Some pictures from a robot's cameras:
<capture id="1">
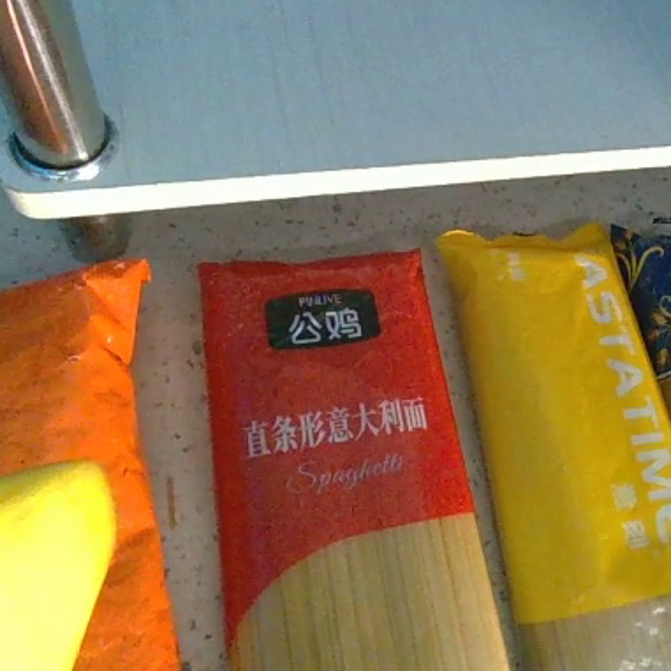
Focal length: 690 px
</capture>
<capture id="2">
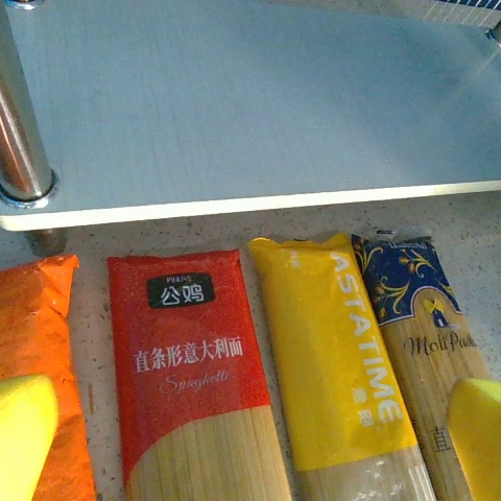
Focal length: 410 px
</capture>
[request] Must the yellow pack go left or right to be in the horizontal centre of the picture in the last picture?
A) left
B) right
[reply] A)
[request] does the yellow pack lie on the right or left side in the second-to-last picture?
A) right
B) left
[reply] A)
